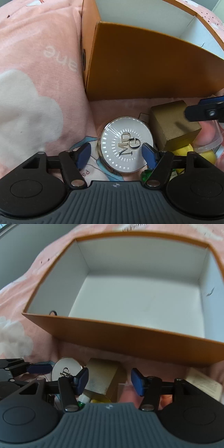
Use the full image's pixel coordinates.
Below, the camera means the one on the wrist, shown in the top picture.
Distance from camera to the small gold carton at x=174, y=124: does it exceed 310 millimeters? no
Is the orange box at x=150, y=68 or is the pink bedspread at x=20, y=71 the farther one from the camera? the orange box
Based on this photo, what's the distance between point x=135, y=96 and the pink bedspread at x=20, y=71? roughly 15.0 centimeters
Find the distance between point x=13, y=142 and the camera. roughly 8.0 centimeters
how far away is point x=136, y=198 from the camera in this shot roughly 4.9 centimeters
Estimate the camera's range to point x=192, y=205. roughly 3.6 centimeters
